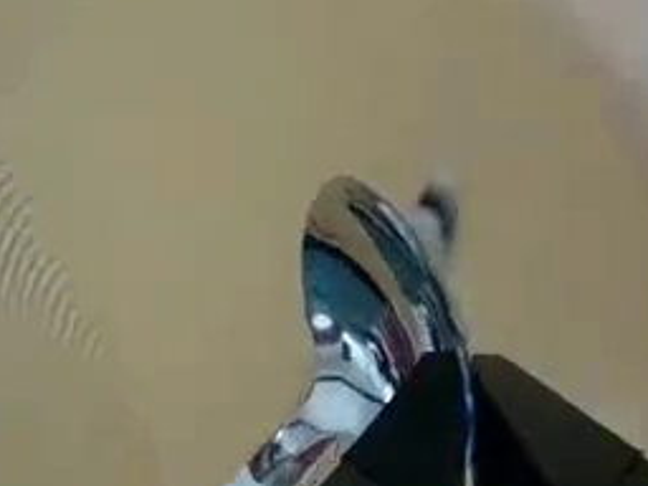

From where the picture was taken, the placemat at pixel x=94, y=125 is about 27 centimetres away.
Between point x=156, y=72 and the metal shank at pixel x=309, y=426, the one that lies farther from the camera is point x=156, y=72.
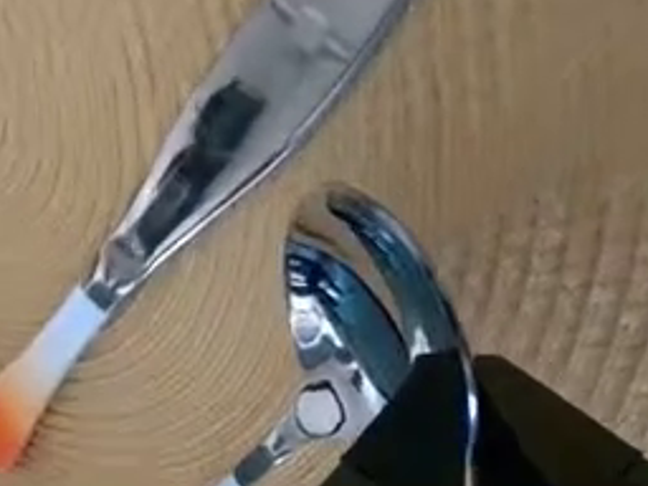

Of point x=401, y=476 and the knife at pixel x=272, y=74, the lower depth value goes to point x=401, y=476.
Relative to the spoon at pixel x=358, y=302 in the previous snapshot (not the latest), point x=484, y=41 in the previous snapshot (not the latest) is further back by 6 centimetres.
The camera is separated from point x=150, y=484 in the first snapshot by 30 centimetres.
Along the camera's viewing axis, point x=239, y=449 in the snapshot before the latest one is 27 centimetres out.
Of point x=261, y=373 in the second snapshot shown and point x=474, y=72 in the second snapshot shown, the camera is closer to point x=474, y=72 in the second snapshot shown.
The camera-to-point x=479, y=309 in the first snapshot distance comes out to 21 centimetres.
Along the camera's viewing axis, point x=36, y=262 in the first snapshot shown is 30 centimetres out.
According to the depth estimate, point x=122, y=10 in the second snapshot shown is 15 centimetres from the camera.
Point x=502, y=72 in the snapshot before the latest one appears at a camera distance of 19 centimetres.
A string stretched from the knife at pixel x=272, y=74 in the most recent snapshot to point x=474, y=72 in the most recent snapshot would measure 4 centimetres.
